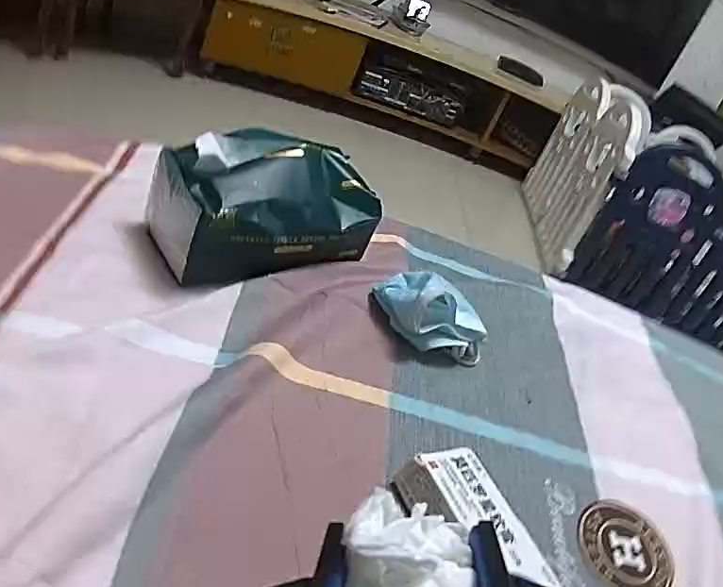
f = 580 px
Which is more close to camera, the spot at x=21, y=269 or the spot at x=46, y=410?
The spot at x=46, y=410, I think.
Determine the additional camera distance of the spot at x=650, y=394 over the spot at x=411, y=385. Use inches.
By about 3.9 in.
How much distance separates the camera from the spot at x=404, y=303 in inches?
About 16.0 in from the camera.
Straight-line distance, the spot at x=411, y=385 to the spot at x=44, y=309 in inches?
It's about 9.6 in.
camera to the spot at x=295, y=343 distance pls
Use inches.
Estimated at 14.5 in.
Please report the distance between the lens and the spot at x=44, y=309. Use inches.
About 12.7 in from the camera.
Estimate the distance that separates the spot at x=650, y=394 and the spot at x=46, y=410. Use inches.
About 18.9 in, straight-line.
